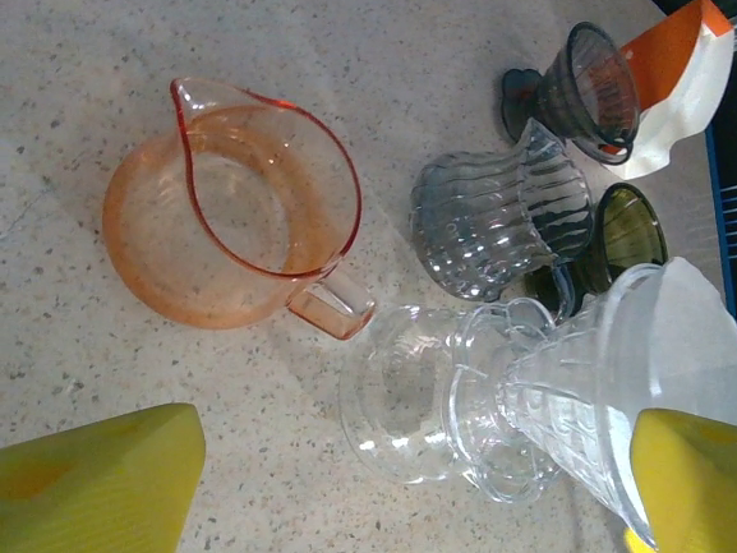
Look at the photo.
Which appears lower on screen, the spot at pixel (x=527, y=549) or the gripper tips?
the spot at pixel (x=527, y=549)
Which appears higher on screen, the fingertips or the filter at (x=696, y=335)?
the filter at (x=696, y=335)
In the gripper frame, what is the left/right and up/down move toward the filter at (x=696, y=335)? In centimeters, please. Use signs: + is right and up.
[10.5, -4.0]
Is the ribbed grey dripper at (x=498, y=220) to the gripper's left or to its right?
right
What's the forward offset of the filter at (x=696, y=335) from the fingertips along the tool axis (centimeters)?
8.5
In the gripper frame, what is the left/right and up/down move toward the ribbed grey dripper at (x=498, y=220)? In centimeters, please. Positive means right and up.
[4.8, -4.5]
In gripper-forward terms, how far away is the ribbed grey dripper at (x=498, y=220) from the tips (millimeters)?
205
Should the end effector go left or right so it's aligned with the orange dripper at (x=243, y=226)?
left
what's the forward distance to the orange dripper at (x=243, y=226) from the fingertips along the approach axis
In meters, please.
0.181
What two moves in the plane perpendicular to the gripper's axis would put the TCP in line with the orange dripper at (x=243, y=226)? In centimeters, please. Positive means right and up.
[-9.6, -4.0]
